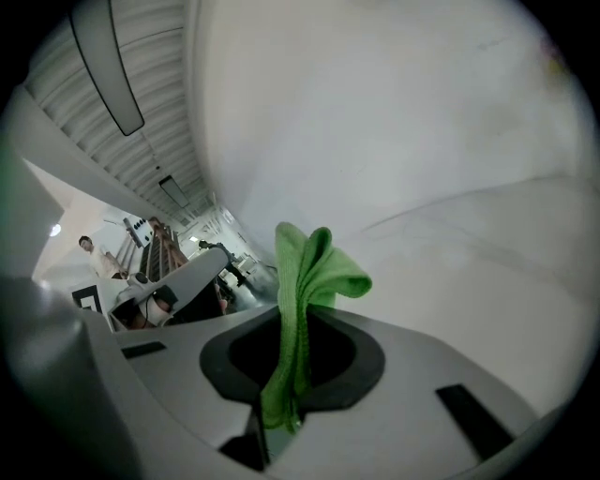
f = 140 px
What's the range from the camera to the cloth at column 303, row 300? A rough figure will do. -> 10 cm
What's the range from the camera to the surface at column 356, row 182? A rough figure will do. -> 50 cm
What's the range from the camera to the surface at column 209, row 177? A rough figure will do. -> 207 cm
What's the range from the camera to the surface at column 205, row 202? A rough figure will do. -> 328 cm
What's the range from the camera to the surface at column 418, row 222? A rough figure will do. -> 32 cm
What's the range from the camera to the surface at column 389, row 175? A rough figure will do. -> 40 cm
